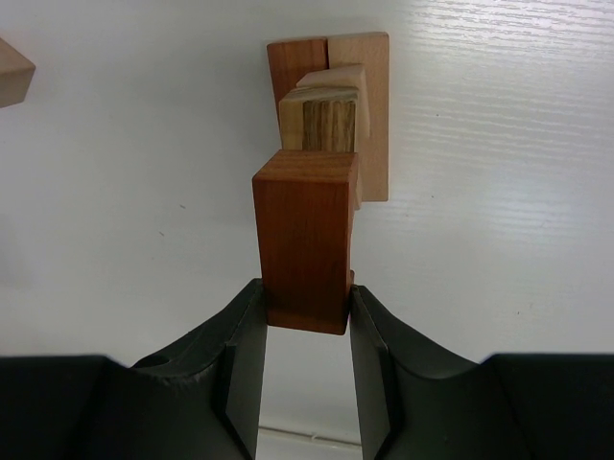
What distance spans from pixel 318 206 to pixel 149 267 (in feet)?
0.770

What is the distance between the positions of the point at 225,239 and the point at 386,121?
0.140 m

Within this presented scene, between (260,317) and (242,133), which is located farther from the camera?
(242,133)

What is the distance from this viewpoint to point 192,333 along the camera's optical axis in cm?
9.0

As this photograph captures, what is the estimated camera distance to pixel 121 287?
319mm

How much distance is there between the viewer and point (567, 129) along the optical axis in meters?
0.200

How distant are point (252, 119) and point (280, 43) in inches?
1.93

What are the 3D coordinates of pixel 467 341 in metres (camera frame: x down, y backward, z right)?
(0.083, -0.289, 0.118)

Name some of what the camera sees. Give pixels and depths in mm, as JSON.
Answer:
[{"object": "part-built tower", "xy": [374, 115], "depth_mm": 201}, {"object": "reddish-brown bar", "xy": [304, 241], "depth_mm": 118}]

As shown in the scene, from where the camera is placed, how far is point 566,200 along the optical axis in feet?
0.720

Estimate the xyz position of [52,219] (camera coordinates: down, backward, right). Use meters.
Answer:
(-0.011, -0.290, -0.204)

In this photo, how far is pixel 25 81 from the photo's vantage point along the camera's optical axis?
229 millimetres

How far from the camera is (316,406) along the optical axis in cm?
36.2

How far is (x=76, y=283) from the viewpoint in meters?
0.325

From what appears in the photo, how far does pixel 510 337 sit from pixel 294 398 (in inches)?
7.94

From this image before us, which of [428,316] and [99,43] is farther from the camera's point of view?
[428,316]

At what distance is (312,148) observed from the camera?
0.501ft

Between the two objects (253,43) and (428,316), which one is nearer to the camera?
(253,43)
